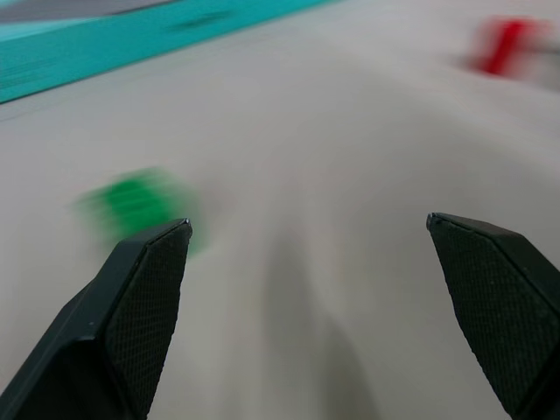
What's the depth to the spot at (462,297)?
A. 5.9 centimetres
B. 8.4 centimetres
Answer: B.
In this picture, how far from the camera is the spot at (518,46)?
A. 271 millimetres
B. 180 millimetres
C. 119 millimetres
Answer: A.
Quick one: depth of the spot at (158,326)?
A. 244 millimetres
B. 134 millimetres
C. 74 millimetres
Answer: C.
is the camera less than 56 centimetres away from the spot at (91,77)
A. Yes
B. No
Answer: A.
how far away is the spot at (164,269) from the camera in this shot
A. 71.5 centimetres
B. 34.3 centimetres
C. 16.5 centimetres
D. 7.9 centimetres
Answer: D.
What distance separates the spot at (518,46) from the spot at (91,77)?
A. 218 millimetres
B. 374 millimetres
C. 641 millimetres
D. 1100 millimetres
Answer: B.
